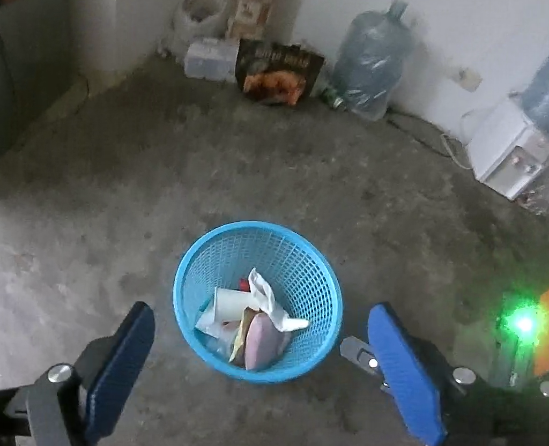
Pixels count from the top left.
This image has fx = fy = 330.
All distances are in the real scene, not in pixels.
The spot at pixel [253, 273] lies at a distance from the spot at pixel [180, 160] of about 41.0 centimeters.
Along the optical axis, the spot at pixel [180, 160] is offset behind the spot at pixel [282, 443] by 31.1 centimeters.
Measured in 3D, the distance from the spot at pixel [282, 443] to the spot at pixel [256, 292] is 30.3 centimeters.
